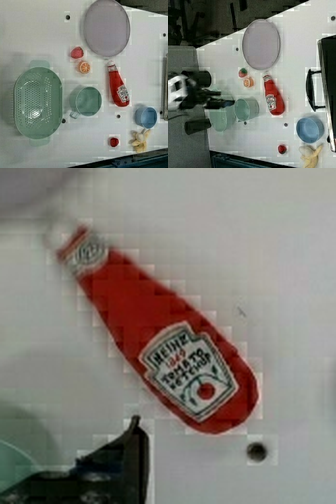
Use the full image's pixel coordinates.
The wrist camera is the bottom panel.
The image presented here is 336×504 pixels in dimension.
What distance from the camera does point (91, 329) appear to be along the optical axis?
18.11 inches

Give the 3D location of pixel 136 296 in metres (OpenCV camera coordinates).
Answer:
(-0.023, -0.029, 0.433)

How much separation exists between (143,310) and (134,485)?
0.31m

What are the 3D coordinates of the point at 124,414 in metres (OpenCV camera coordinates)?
(-0.034, 0.060, 0.460)

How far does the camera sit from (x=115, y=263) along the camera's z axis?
435 millimetres

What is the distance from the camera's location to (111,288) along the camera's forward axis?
0.43 meters

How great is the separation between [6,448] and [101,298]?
13.9 cm

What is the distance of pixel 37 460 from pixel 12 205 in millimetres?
193

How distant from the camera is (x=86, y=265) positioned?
17.20 inches

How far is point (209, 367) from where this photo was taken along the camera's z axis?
1.397ft

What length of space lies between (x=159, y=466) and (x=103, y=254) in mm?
167

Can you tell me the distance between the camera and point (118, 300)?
0.43m

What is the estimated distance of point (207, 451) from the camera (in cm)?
45.7

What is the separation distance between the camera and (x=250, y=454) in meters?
0.46
